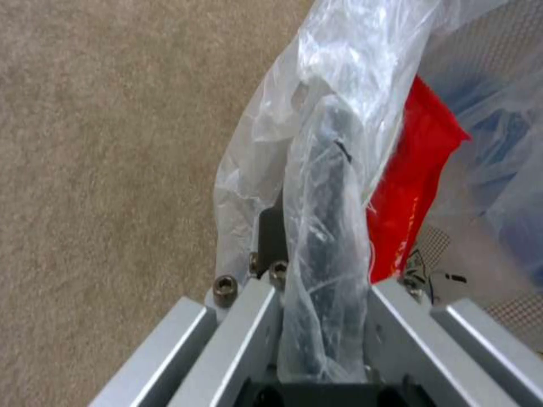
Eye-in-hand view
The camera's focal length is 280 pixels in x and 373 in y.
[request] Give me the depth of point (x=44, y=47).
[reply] About 0.34 m from the camera.
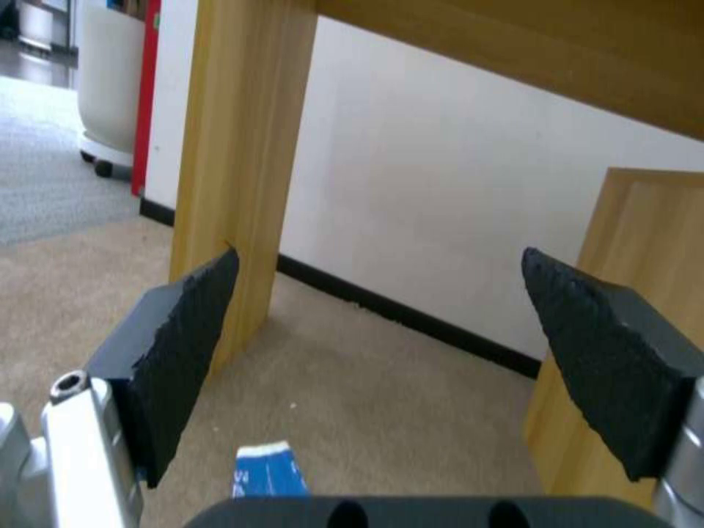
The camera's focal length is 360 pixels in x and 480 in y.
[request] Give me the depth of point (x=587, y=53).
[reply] About 0.69 m from the camera.
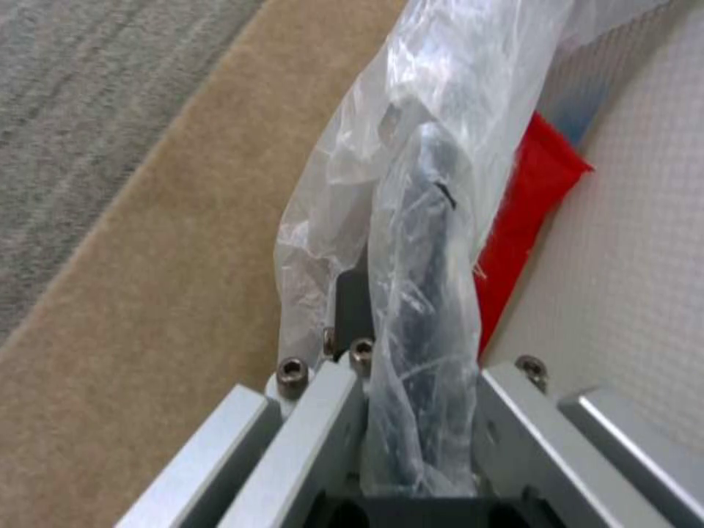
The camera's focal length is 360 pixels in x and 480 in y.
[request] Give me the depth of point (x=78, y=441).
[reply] About 0.27 m from the camera.
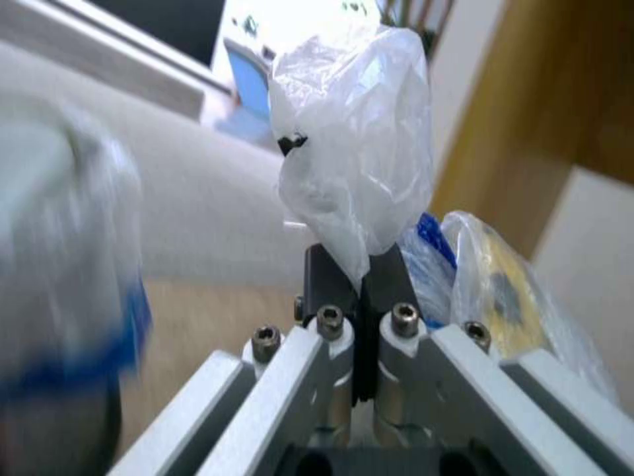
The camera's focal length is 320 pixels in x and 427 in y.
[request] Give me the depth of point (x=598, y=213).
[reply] About 0.77 m from the camera.
